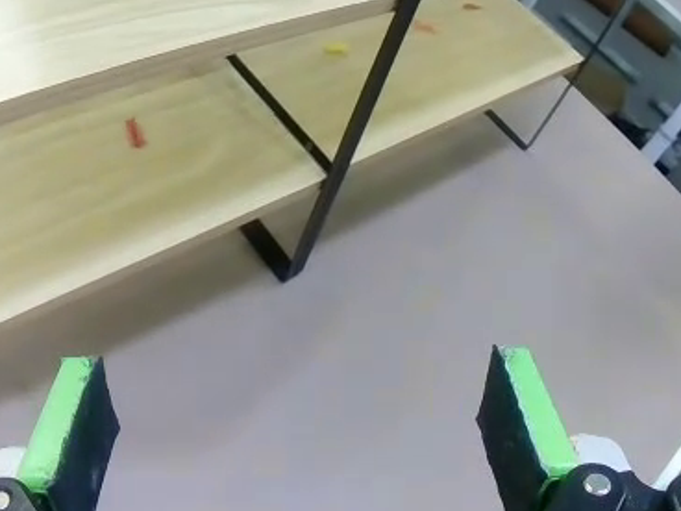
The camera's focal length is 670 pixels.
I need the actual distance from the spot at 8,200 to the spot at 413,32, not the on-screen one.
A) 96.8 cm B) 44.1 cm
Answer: B
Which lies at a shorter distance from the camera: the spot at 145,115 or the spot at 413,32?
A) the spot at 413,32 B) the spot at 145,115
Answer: B
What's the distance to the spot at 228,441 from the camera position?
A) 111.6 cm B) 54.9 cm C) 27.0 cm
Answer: B
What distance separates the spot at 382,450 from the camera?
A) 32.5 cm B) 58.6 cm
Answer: B
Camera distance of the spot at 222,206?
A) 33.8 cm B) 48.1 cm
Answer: B
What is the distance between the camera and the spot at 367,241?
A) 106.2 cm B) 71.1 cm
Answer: B
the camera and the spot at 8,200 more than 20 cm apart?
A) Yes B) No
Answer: A
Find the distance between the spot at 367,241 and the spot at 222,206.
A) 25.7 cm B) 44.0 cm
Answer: A
